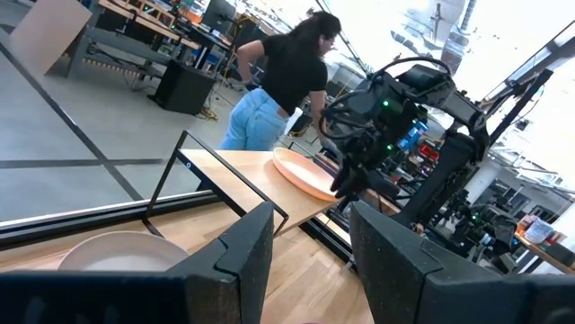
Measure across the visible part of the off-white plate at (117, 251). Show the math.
True size ≈ 14.9 cm
Opposite edges: (70, 250), (186, 252)
Size in the image = √((186 − 70)² + (252 − 250)²) = 116 px
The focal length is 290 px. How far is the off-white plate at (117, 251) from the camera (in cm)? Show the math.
Distance from the camera = focal length × true size / size in the image = 290 × 14.9 / 116 = 37.2 cm
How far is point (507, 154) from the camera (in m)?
3.970
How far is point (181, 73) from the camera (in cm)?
353.8
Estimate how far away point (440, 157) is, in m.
0.667
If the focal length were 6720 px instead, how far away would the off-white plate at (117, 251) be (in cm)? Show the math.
Distance from the camera = focal length × true size / size in the image = 6720 × 14.9 / 116 = 863.2 cm
